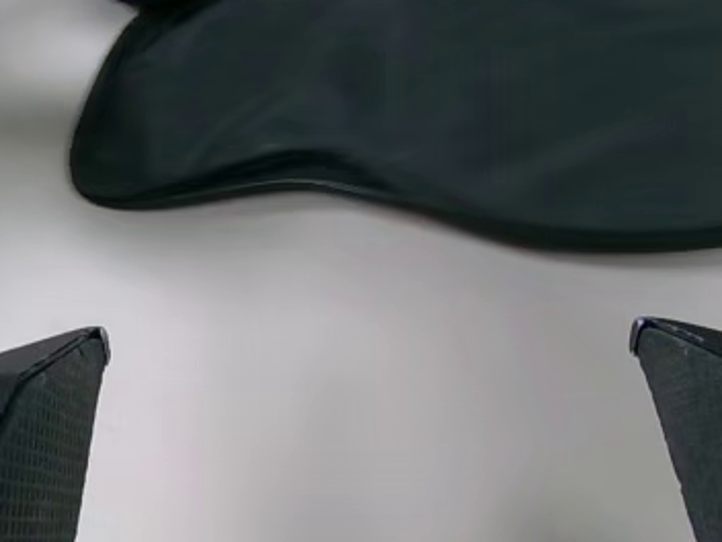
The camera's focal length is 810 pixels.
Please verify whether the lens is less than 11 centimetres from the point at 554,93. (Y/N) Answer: N
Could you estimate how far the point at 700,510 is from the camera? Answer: I'd estimate 9.3 centimetres.
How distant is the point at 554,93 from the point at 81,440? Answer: Straight line: 18.8 centimetres.
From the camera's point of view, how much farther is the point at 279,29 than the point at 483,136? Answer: Just about 5.3 centimetres.
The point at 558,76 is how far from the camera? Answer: Looks like 24.7 centimetres.
